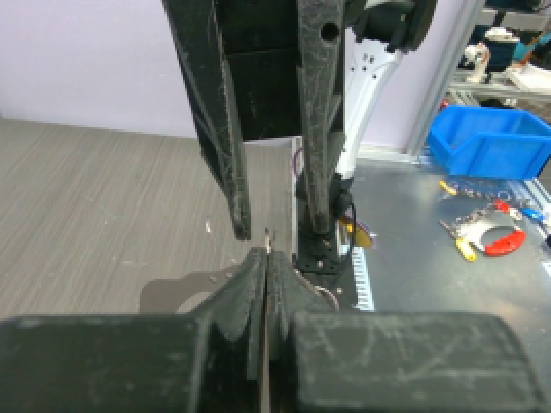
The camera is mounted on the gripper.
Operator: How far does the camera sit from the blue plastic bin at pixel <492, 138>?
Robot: 78.7 centimeters
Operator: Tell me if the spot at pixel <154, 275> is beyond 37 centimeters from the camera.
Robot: yes
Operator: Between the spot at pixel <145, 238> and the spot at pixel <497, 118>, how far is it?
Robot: 86.0 centimeters
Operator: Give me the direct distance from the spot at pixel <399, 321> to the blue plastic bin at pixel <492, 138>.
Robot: 88.8 centimeters
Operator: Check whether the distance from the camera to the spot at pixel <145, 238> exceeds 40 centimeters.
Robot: yes
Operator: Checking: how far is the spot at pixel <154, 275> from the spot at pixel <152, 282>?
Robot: 1.4 centimeters
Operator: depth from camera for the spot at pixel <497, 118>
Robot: 91.4 centimeters
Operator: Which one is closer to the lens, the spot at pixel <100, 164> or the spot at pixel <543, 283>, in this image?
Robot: the spot at pixel <543, 283>
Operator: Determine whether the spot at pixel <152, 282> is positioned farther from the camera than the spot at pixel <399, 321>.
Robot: yes
